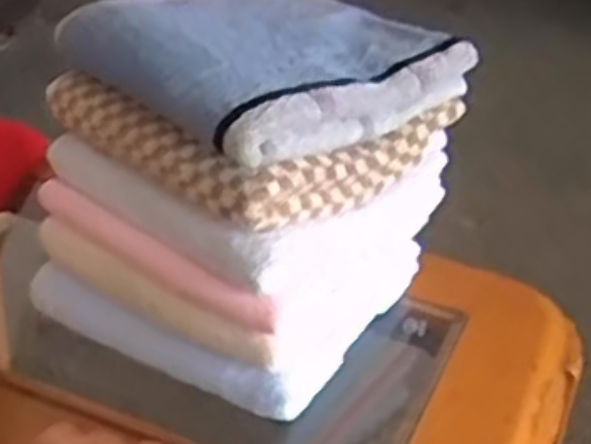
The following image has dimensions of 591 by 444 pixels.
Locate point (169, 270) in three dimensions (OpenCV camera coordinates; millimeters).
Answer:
(-69, 27, 568)

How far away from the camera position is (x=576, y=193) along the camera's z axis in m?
1.60

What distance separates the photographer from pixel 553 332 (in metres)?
0.67

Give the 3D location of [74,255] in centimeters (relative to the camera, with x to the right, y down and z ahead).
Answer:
(-13.1, 2.0, 60.9)

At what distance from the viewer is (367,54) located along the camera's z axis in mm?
585

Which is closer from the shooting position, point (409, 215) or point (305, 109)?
point (305, 109)

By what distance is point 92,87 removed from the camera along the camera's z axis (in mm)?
581

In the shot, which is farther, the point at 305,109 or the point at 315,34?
the point at 315,34

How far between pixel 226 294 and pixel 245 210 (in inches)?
2.21

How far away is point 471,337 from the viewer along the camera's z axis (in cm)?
64.3

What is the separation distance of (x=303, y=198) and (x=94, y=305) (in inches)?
6.11

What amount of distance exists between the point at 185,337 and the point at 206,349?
0.02 meters

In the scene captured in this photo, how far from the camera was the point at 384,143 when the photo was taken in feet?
1.92

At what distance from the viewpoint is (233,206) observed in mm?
518

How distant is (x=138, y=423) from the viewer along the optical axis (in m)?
0.94

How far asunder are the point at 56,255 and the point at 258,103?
184 mm

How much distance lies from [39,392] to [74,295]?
1.426 feet

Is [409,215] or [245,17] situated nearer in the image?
[245,17]

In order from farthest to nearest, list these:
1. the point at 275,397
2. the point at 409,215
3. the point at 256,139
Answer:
the point at 409,215 → the point at 275,397 → the point at 256,139

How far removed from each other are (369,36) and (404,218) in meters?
0.13

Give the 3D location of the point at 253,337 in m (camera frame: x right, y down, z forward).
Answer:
(-0.022, 0.062, 0.551)

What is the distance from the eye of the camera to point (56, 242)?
611mm

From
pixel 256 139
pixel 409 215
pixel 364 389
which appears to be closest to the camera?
pixel 256 139
